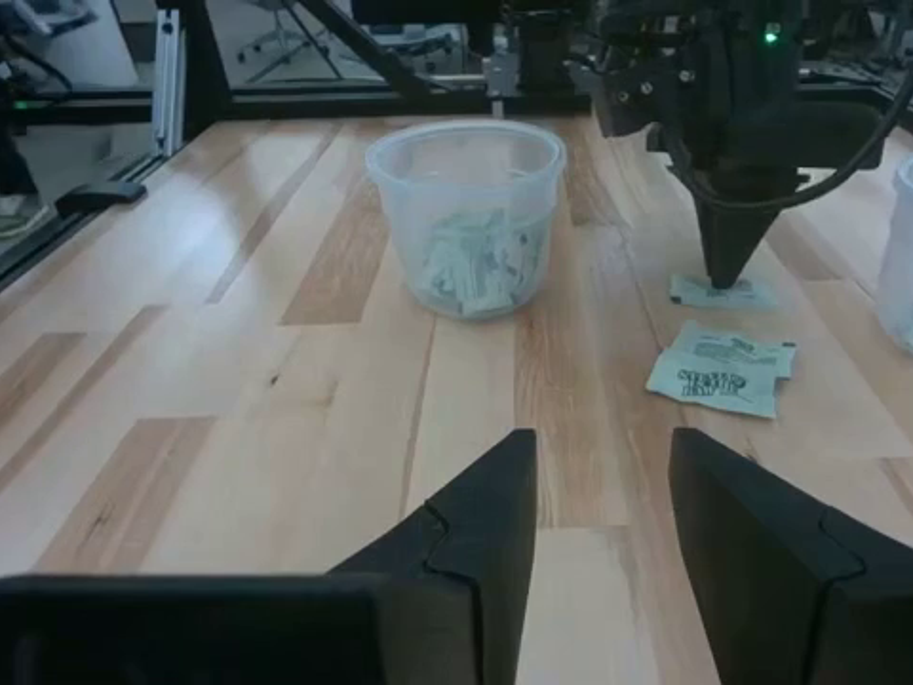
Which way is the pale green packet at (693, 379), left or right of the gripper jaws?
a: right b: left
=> a
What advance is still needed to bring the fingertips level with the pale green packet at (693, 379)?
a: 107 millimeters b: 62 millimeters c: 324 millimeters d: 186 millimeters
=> d
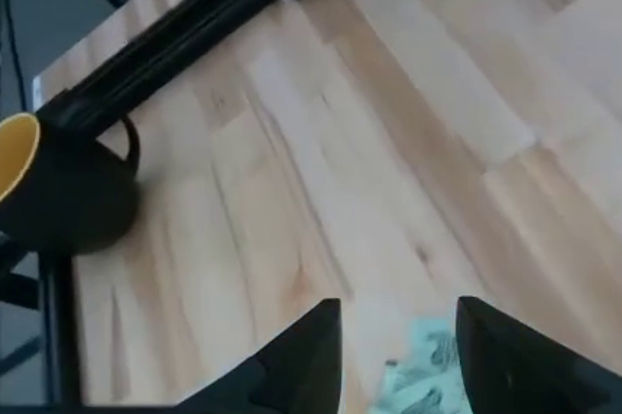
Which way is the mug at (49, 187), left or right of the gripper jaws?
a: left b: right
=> a
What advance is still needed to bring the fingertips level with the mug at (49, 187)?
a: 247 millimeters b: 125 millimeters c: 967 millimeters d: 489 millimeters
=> a
